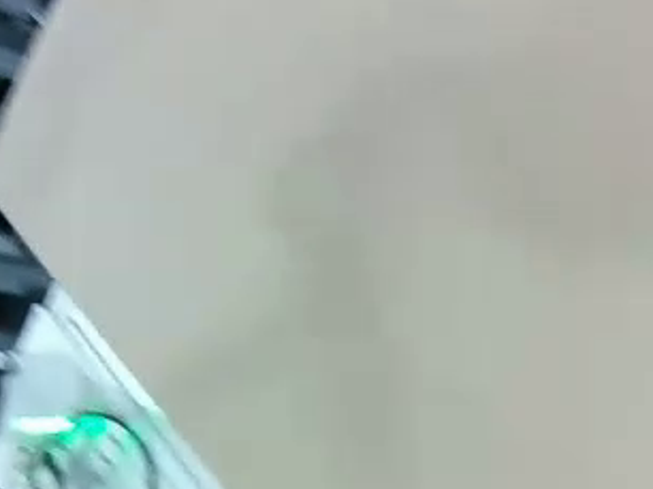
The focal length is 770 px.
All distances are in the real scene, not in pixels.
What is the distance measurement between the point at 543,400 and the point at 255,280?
255 millimetres

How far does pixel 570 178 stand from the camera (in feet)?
1.499

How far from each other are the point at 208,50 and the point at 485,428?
430 millimetres

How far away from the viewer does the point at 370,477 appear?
19.67 inches

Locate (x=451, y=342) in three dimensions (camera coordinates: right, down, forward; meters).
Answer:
(0.080, 0.061, 0.485)

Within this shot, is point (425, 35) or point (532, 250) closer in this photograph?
point (532, 250)

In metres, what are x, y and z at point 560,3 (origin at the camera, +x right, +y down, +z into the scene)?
(0.156, -0.163, 0.484)

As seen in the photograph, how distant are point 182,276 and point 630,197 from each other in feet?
1.253

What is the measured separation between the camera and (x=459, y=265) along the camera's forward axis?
1.618 ft

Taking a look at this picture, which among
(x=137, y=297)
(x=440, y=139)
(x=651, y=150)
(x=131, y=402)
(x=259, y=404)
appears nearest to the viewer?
(x=651, y=150)

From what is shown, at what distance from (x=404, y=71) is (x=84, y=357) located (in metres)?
0.612

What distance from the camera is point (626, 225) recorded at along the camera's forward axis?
0.429 m

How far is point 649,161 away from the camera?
428 millimetres

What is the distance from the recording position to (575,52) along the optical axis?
0.471 meters

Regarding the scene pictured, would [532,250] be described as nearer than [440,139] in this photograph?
Yes

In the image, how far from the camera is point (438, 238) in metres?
0.506

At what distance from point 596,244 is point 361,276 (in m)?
0.170

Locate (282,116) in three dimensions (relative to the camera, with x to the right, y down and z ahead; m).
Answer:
(-0.034, -0.104, 0.619)

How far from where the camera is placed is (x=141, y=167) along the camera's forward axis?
0.725m

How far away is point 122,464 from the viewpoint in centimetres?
87.6

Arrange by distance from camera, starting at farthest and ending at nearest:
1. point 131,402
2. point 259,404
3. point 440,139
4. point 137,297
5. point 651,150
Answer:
point 131,402
point 137,297
point 259,404
point 440,139
point 651,150

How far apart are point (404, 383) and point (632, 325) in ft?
0.516

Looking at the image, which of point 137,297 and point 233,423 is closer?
point 233,423
